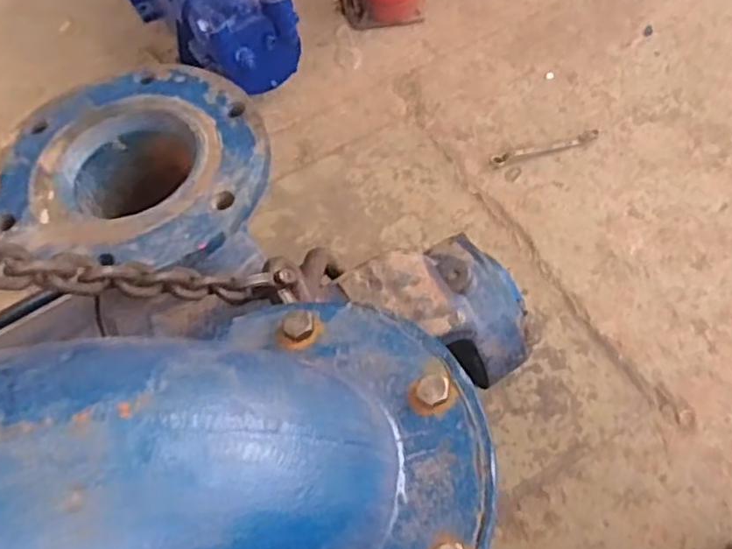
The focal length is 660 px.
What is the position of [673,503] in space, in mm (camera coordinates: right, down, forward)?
(389, 289, 780)

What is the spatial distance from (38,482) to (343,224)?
32.91 inches

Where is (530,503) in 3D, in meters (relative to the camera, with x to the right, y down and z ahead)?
(0.211, 0.291, 0.814)

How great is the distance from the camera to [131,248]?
468 millimetres

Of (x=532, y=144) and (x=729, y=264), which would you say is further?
(x=532, y=144)

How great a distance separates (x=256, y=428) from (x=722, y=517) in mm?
728

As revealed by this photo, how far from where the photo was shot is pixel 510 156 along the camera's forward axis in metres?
1.069

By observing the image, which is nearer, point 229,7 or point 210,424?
point 210,424

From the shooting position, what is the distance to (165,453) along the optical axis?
26.3cm

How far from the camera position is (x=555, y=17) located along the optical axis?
1233mm

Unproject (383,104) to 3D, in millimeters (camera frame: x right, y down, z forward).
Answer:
(37, -303, 1181)

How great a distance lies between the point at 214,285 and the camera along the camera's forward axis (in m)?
0.410

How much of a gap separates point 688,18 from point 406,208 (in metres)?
0.671

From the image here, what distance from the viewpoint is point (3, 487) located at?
0.251 meters

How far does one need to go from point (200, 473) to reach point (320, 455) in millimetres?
51

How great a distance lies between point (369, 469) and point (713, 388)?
707 mm

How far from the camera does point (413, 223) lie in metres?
1.053

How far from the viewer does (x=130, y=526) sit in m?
0.254

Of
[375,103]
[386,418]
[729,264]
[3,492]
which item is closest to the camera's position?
[3,492]

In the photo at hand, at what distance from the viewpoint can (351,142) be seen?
115.7cm

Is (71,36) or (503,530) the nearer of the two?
(503,530)

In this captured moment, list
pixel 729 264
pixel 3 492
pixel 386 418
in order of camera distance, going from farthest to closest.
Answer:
pixel 729 264 → pixel 386 418 → pixel 3 492

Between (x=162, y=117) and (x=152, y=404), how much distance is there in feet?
1.028
